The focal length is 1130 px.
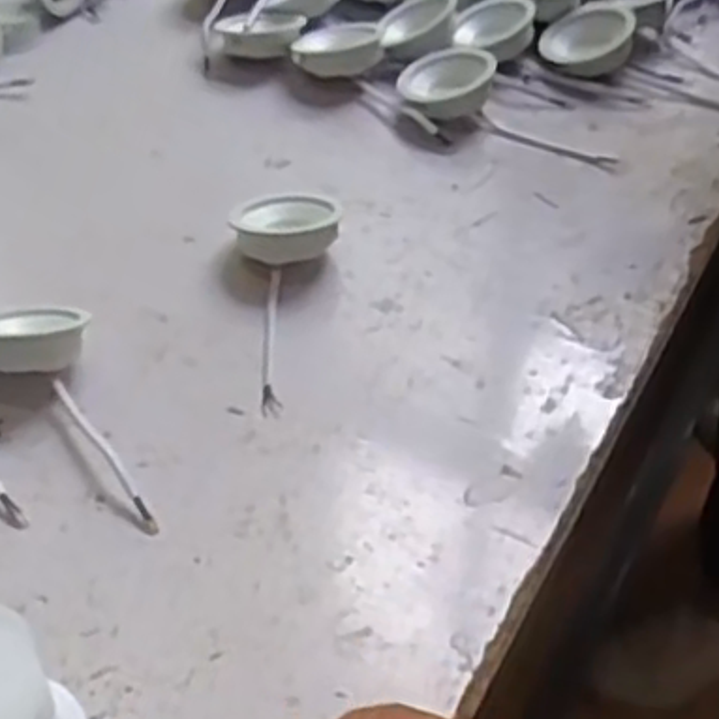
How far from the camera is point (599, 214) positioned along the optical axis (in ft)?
2.462

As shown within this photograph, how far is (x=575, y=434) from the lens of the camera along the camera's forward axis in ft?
1.998

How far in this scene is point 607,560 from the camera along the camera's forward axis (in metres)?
1.298

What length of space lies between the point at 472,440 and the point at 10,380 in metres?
0.251

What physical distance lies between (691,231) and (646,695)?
28.75 inches

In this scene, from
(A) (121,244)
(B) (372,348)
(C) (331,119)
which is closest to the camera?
(B) (372,348)

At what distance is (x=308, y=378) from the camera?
62.4 cm

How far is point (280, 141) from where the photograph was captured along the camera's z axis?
2.617 feet

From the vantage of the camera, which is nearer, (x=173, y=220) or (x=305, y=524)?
(x=305, y=524)

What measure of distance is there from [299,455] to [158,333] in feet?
0.415

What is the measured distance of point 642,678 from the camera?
130.9cm

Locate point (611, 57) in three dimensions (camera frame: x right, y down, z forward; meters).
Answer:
(0.188, -0.229, 0.858)

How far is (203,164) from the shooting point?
77.5cm

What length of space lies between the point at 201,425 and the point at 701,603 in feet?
2.867

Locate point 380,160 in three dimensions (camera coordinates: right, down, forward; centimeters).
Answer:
(1.3, -14.0, 78.5)

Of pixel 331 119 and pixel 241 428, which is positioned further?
pixel 331 119

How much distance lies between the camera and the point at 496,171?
0.775 metres

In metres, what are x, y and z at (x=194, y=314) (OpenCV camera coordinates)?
(-0.099, -0.027, 0.667)

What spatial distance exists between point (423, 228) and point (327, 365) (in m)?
0.142

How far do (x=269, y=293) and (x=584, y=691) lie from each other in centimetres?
80.7

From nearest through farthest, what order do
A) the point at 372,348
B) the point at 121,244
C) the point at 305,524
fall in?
the point at 305,524, the point at 372,348, the point at 121,244

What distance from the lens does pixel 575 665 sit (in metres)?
1.302
